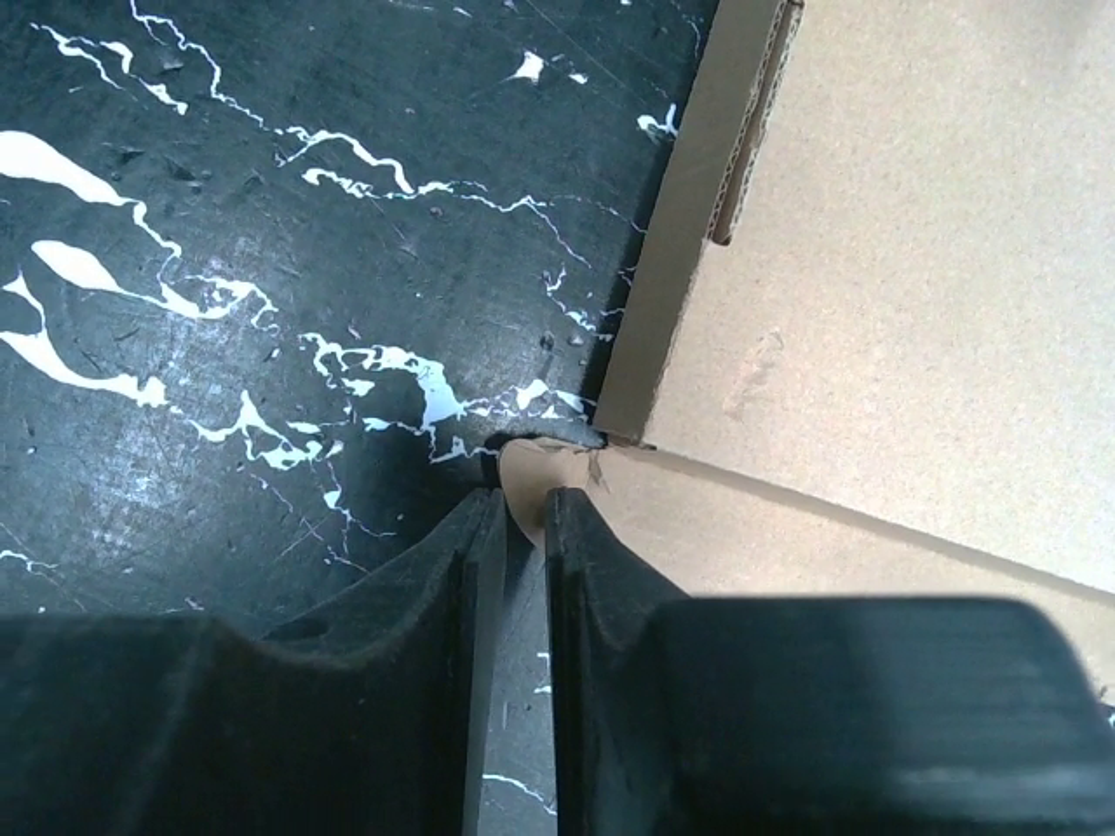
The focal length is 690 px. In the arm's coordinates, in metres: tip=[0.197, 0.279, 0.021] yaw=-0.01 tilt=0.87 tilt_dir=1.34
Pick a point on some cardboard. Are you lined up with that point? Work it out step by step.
Cardboard: pixel (892, 349)
Spot straight below the gripper: (518, 499)
Error right in the picture ≈ 0.076 m
Error up in the picture ≈ 0.033 m
Picture right, in the arm's axes = (cos(yaw), sin(yaw)) = (cos(-0.01), sin(-0.01)) = (1.000, -0.010)
Picture up, in the arm's axes = (-sin(yaw), cos(yaw)) = (0.010, 1.000)
Move = error right × picture right + error up × picture up = 0.076 × (1.000, -0.010) + 0.033 × (0.010, 1.000) = (0.076, 0.032) m
Target = tip + move = (0.197, 0.279) + (0.076, 0.032) = (0.273, 0.311) m
Distance to move = √(0.076² + 0.032²) = 0.082 m
Lined up (within 0.02 m)? 0.082 ≥ 0.02, so no
